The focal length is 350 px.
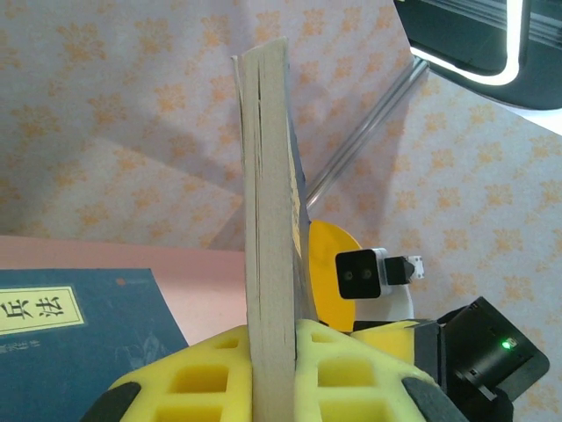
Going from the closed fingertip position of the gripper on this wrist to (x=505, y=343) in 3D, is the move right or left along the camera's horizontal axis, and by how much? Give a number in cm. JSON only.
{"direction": "right", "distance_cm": 18.1}

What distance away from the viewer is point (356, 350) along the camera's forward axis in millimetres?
73

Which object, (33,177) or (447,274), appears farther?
(447,274)

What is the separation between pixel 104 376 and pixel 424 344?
0.638 ft

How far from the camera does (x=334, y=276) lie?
1.765 ft

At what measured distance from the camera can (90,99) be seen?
1.573 feet

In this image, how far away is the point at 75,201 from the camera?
22.26 inches

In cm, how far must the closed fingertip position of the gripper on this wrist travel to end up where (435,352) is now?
16.6

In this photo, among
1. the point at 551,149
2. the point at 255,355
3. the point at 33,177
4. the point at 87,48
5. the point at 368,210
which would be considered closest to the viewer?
the point at 255,355

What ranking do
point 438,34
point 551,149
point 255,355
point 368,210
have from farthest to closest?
point 438,34 → point 368,210 → point 551,149 → point 255,355

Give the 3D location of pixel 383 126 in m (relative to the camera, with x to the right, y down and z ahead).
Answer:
(0.271, -0.218, 0.877)

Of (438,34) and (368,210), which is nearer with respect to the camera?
(368,210)

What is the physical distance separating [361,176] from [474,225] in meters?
0.285

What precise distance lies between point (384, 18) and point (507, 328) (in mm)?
643

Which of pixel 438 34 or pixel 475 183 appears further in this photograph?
pixel 438 34

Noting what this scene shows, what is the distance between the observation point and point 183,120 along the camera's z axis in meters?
0.584

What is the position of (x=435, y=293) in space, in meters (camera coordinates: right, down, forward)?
(0.344, 0.175, 0.741)

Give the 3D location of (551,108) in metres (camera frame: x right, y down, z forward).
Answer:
(1.993, -0.747, 2.479)

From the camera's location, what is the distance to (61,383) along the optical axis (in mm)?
191

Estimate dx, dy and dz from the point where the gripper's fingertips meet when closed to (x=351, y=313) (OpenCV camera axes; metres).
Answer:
(0.111, 0.118, 0.423)

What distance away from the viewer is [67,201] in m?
0.557

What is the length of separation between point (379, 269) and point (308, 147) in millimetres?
581

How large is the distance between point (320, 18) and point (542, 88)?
2.751 meters

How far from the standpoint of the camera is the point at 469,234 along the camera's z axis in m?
0.724

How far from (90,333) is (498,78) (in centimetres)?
327.4

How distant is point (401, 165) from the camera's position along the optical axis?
2.730 ft

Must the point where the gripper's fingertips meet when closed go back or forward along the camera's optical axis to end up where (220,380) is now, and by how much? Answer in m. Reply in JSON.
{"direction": "back", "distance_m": 0.024}
